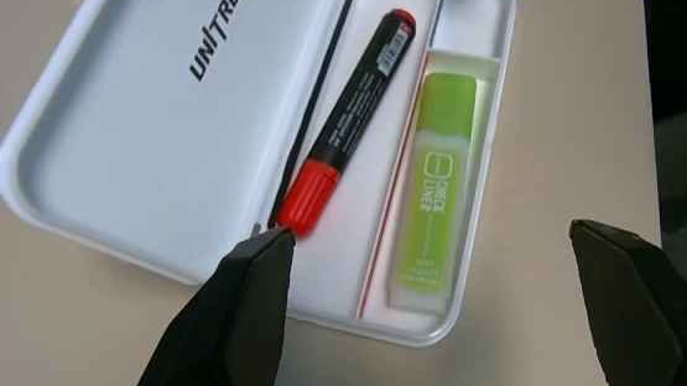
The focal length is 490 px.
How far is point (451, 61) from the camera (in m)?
0.243
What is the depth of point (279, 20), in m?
0.220
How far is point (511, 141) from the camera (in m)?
0.235
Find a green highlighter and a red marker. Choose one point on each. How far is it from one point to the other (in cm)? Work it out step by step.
Green highlighter: at (433, 208), depth ≈ 20.6 cm
Red marker: at (315, 184), depth ≈ 20.9 cm
Difference in the image plane ≈ 5.1 cm
Depth difference = 20.9 − 20.6 = 0.3 cm
Total distance = √(difference in the image plane² + depth difference²) = √(5.1² + 0.3²) = 5.1 cm
